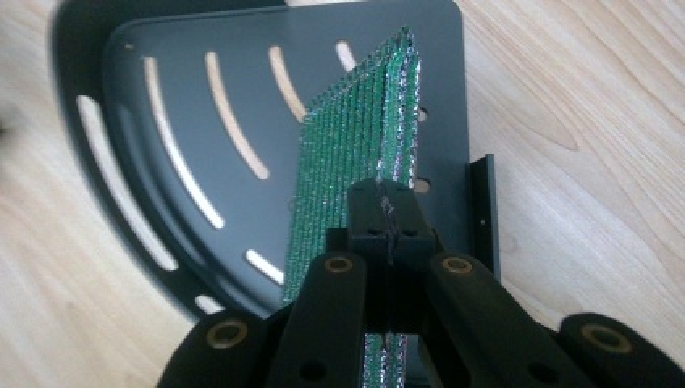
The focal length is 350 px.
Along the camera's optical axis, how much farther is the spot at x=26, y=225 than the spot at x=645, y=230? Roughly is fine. About 36 mm.
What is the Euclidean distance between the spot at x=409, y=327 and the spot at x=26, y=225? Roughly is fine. About 263 mm.
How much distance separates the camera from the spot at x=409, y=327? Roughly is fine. About 81 mm.
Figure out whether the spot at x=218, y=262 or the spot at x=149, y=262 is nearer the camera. The spot at x=149, y=262.
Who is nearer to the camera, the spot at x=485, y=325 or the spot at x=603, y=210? The spot at x=485, y=325.
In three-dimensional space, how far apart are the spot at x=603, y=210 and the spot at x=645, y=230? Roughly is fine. About 24 mm.
